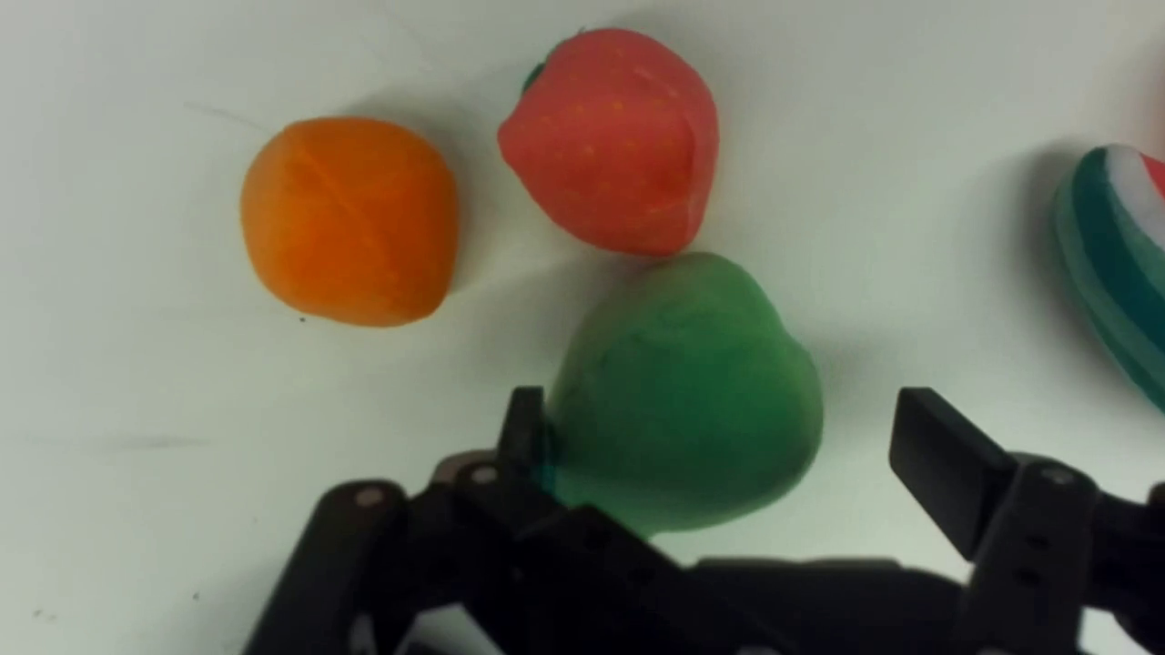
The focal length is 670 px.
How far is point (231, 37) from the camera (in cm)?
19.7
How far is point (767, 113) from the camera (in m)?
0.18
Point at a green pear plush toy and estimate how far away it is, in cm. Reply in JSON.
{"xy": [685, 394], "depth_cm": 14.0}
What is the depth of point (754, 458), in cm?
14.1
